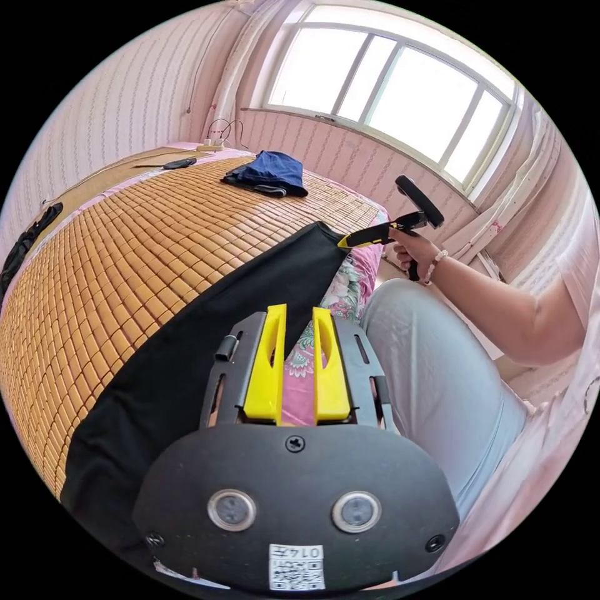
Relative to the camera, point (315, 218) sits at a depth of 0.532 m.
The range from the camera to point (302, 215) is 0.520 m.
Point (237, 205) is at a depth of 0.466 m.
The real-world distance between point (237, 205) and point (315, 218) is approximately 0.251 m.
The distance between the camera and point (287, 162) comes out to 0.691 m.
Comparing how far point (234, 209) and point (275, 173) are from the camera, the farther is point (275, 173).
